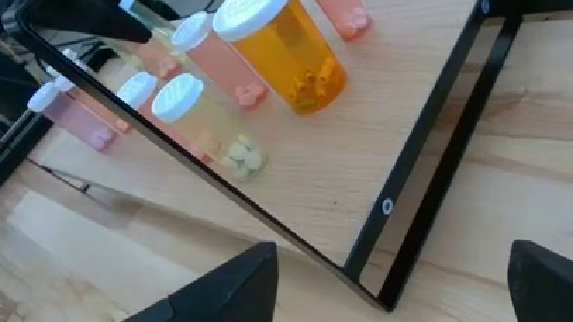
If the camera image were accidentally flipped horizontally twice, which side of the gripper would the cap @ <255, 3> be on, left or right?
Left
In the camera image, which side of the cap @ <255, 3>, left or right, is the one farther from the gripper?
Left
